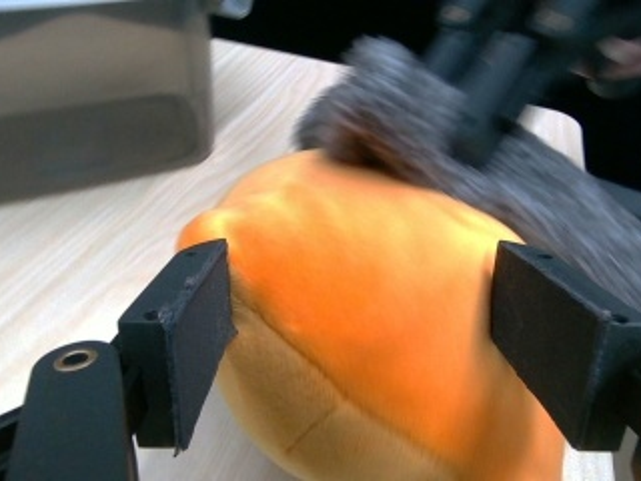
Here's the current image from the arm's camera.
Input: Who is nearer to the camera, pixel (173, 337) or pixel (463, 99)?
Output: pixel (173, 337)
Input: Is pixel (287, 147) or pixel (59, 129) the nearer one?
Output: pixel (59, 129)
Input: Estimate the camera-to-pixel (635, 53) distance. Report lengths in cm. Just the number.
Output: 17.3
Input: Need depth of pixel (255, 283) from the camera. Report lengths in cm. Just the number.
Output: 9.8
